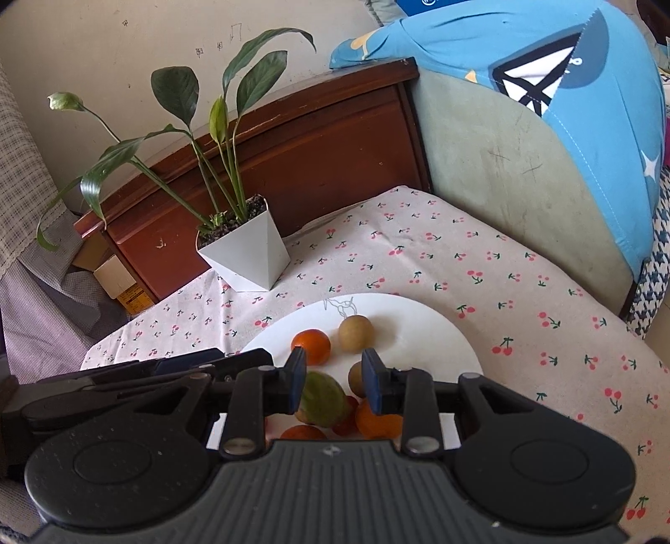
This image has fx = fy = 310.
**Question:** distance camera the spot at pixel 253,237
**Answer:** 31.4 cm.

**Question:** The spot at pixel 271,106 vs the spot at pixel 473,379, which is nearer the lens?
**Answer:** The spot at pixel 473,379.

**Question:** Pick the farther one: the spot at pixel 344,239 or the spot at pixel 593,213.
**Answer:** The spot at pixel 344,239.

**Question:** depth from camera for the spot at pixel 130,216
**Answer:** 33.8 cm.

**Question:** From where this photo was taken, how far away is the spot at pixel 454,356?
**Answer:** 18.8 cm.

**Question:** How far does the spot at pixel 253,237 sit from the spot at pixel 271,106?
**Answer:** 15.3 cm.

